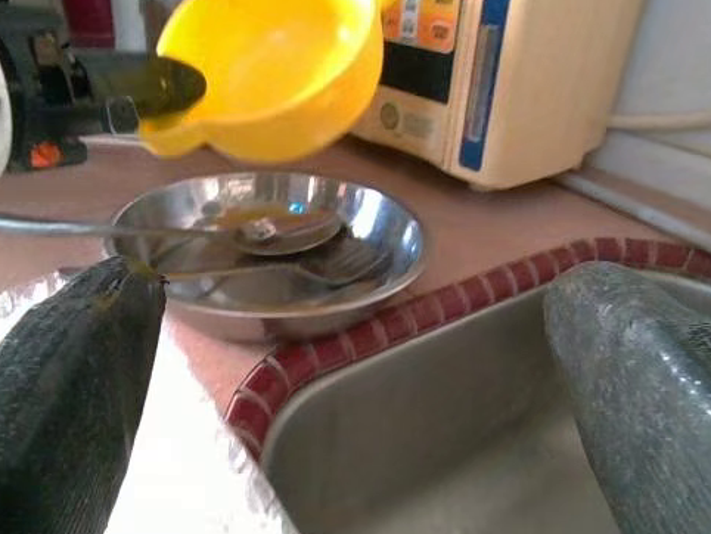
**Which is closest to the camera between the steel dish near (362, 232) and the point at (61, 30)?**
The point at (61, 30)

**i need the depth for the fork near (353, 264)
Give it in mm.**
326 millimeters

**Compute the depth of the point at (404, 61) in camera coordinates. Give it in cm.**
41.5 centimeters

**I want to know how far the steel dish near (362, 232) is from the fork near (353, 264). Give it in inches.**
1.0 inches

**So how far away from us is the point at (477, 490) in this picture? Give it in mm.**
393 millimeters

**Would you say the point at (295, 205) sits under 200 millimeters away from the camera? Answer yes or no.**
No

